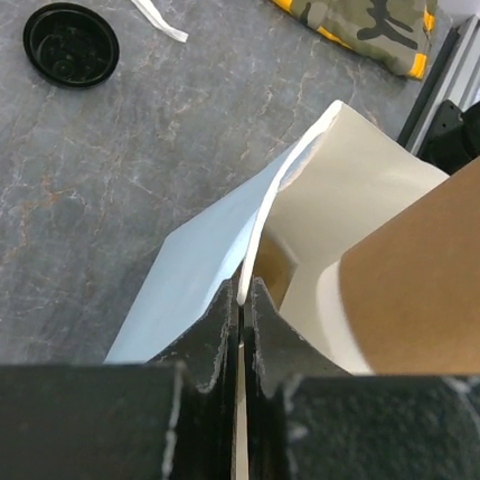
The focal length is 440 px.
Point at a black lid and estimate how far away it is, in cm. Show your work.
Location: (69, 43)
Edge pixels: (24, 45), (118, 45)
Apparent size = 118 - 24 = 94 px
True size ≈ 8.8 cm
Distance from the camera = focal length · true size / apparent size = 440 · 8.8 / 94 = 41.2 cm
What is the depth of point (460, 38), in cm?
72.9
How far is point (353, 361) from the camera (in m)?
0.159
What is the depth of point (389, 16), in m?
0.601
